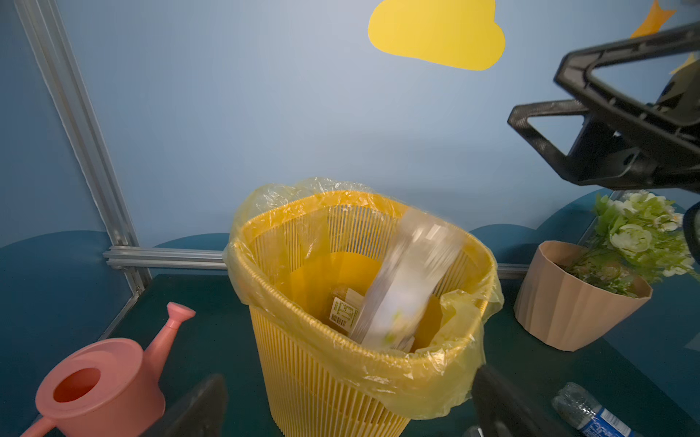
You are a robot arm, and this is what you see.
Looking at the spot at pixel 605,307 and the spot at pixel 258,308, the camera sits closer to the spot at pixel 258,308.
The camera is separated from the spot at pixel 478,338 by 18.3 cm.
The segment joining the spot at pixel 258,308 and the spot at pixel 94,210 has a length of 48.5 cm.
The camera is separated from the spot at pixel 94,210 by 46.4 cm.
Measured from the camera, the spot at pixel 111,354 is 30.6 cm away.
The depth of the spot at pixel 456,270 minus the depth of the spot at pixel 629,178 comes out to 14.3 cm.
